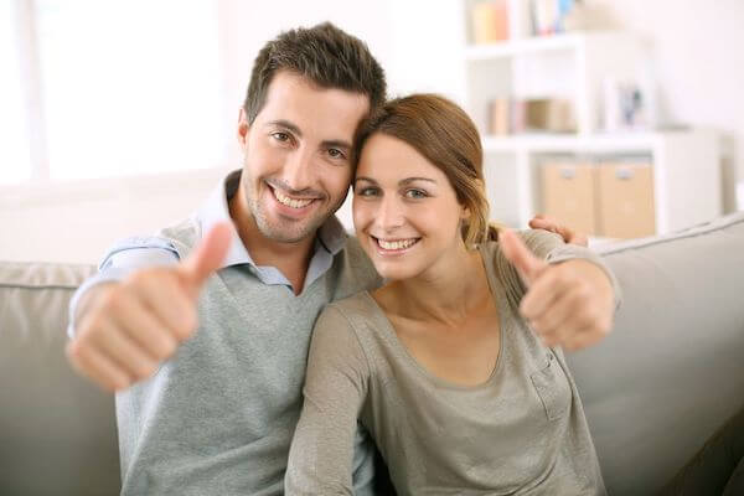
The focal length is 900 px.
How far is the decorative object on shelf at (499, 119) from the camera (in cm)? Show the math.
Endpoints: (499, 97), (499, 135)
True size ≈ 21.1 cm
Apparent size = 135 - 97 = 38 px
Depth = focal length × true size / apparent size = 900 × 21.1 / 38 = 499.7 cm
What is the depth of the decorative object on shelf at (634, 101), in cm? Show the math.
Endpoints: (602, 109), (657, 109)
True size ≈ 26.4 cm
Apparent size = 657 - 602 = 55 px
Depth = focal length × true size / apparent size = 900 × 26.4 / 55 = 432.0 cm
